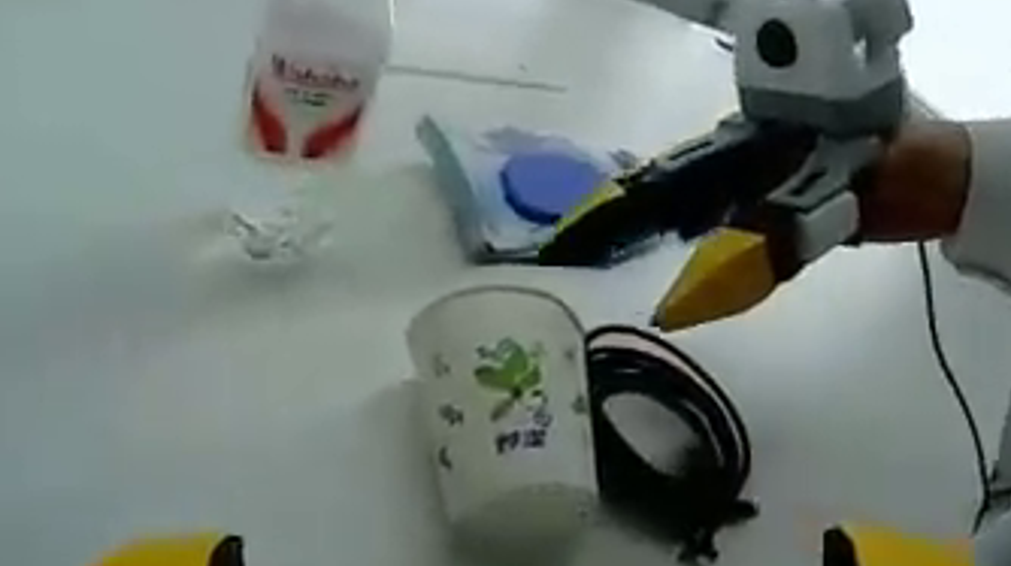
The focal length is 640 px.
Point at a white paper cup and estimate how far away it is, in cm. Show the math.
Location: (497, 349)
Edge pixels: (426, 430), (589, 415)
Size in pixels = √((589 - 426)² + (430 - 415)²) = 164 px
Real size ≈ 5.7 cm
Distance = focal length · real size / size in pixels = 640 · 5.7 / 164 = 22.2 cm
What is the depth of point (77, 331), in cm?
20.5
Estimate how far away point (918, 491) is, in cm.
36.6
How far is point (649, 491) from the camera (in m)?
0.259
